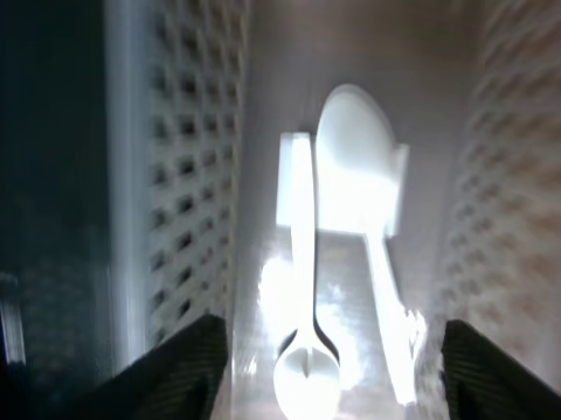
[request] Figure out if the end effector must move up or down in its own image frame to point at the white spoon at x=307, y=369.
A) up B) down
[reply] B
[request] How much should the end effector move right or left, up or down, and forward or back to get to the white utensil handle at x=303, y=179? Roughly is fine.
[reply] 1 centimetre to the left, 1 centimetre up, 10 centimetres forward
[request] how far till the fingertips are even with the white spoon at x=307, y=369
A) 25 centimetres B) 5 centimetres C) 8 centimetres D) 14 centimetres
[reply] C
